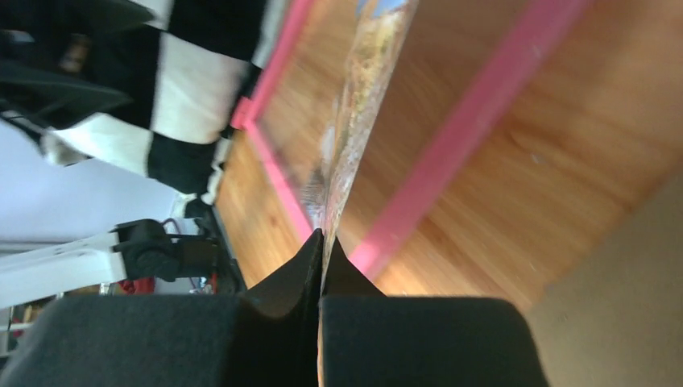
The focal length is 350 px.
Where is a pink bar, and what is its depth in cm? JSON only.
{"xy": [536, 34], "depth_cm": 21.0}
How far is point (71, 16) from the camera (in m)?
0.334
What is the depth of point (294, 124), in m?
0.449
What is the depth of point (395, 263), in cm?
29.3
